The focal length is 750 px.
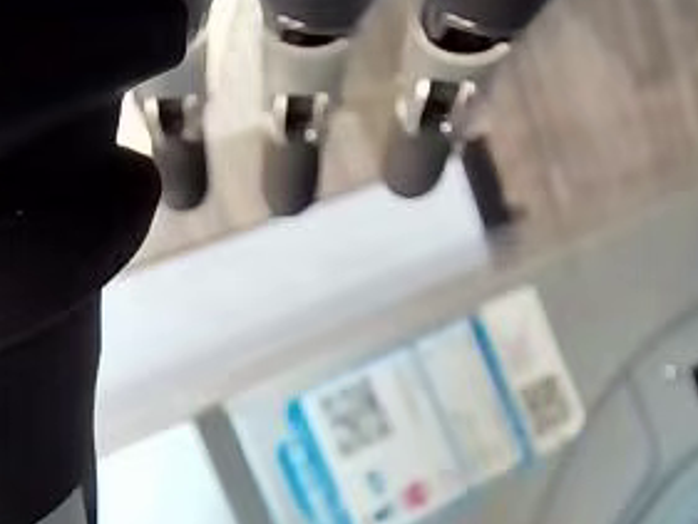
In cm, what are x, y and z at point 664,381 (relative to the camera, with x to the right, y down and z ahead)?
(14.8, 5.7, 36.6)

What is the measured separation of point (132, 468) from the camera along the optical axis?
25.0 centimetres

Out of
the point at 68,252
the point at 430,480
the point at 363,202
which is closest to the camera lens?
the point at 68,252

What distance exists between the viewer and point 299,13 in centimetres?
13.6

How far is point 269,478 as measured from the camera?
10.56 inches

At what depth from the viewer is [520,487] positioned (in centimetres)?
31.8

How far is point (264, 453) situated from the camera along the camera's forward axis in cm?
26.9

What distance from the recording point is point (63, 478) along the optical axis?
64 mm

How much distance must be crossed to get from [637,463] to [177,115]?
11.48 inches

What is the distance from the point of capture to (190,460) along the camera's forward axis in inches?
10.11

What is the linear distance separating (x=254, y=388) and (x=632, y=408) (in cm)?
18.4

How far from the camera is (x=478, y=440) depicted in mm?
313

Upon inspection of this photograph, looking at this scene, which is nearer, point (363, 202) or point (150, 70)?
point (150, 70)

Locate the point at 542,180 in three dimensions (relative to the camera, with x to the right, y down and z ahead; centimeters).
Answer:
(26.8, -11.3, 108.6)

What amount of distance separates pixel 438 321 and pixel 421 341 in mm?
12

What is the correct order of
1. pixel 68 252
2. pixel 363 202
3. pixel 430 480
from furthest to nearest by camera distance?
pixel 363 202 > pixel 430 480 > pixel 68 252

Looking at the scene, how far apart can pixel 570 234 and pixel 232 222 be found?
0.548 meters

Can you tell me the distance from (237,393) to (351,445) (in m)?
0.050

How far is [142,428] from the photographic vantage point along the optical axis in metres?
0.256

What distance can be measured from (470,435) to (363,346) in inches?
2.37

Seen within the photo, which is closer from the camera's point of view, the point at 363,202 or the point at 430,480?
the point at 430,480

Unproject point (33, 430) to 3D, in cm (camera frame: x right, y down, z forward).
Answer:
(-2.6, 1.4, 5.9)
